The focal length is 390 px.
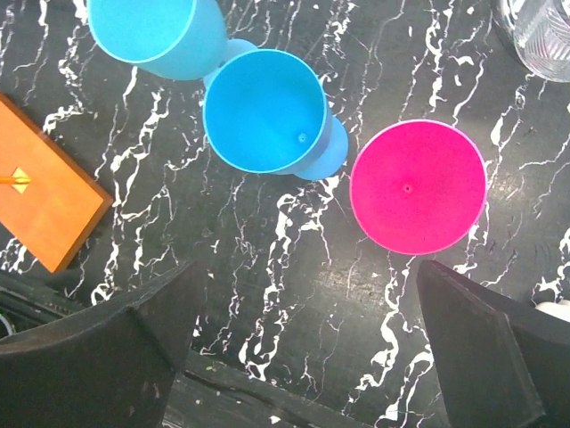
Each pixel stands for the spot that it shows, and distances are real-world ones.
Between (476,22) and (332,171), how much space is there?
0.664ft

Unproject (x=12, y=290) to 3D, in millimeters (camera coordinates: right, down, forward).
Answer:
(-362, 102, 538)

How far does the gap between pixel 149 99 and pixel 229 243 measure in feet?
0.635

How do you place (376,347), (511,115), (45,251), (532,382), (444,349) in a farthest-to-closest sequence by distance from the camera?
(45,251)
(376,347)
(511,115)
(444,349)
(532,382)

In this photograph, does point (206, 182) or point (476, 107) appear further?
point (206, 182)

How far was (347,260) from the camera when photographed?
16.21 inches

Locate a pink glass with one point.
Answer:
(417, 186)

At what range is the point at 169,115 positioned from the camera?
0.458m

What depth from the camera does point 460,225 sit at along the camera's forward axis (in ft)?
0.758

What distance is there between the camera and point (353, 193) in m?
0.244

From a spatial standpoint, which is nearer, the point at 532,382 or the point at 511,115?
the point at 532,382

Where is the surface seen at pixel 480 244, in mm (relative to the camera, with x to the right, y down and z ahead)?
(197, 31, 374)

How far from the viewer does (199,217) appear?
0.456m

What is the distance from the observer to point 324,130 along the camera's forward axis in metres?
0.252

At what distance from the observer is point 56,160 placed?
479mm

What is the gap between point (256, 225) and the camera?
43.7 cm

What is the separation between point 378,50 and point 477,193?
226 millimetres

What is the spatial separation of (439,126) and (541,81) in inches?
8.21
